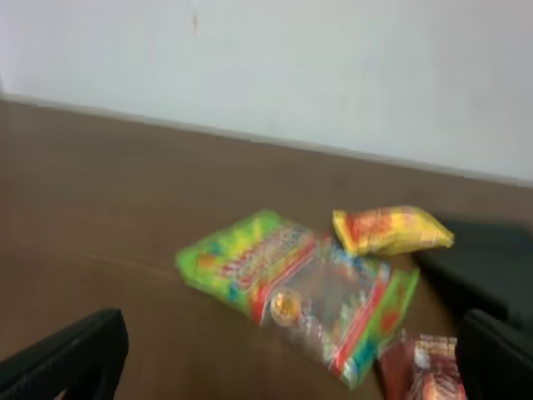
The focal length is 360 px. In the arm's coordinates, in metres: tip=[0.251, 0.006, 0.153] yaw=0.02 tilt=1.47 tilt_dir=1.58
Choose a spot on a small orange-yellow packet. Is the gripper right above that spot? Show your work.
Small orange-yellow packet: at (395, 229)
Where the gripper would land: below the picture
Error right in the picture ~ 0.136 m
Error up in the picture ~ 0.251 m
Picture right, in the arm's axes = (cos(yaw), sin(yaw)) = (cos(0.02), sin(0.02)) = (1.000, 0.020)
Picture up, in the arm's axes = (-sin(yaw), cos(yaw)) = (-0.020, 1.000)
Move = error right * picture right + error up * picture up = 0.136 * (1.000, 0.020) + 0.251 * (-0.020, 1.000) = (0.131, 0.254) m
Target = tip + move = (0.251, 0.006) + (0.131, 0.254) = (0.382, 0.260) m
Distance to move = sqrt(0.131**2 + 0.254**2) = 0.286 m
Lined up (within 0.02 m)? 0.286 >= 0.02, so no
